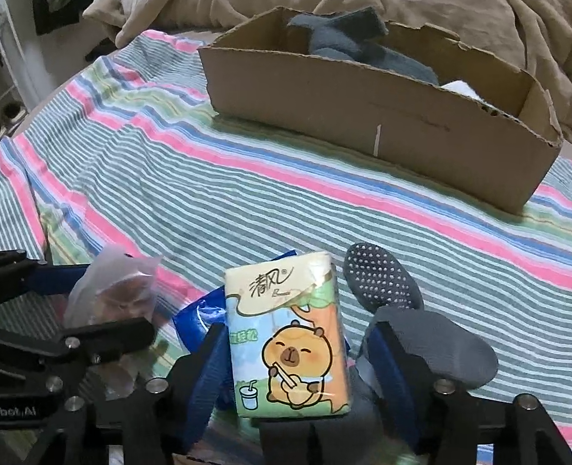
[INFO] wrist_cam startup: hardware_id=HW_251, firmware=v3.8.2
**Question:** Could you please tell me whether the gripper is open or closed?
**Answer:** The gripper is open, with its black jaws spread apart.

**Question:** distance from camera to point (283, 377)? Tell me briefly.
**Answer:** That's 9.3 cm.

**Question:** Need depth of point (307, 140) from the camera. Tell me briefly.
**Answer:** Roughly 20.9 cm from the viewpoint.

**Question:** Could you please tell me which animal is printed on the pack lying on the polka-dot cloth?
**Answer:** The cloth is striped, not polka-dot; it's a cartoon bear-like animal.

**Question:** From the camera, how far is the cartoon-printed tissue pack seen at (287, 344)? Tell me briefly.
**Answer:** Maybe 9.8 cm.

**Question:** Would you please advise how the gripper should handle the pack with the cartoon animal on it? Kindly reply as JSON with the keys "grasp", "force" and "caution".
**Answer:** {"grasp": "close the jaws on the two long sides of the pack", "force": "gentle", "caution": "avoid crushing the pack or catching the fabric items around it"}

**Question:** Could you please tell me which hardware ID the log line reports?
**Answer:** The log line reports the hardware ID HW_251.

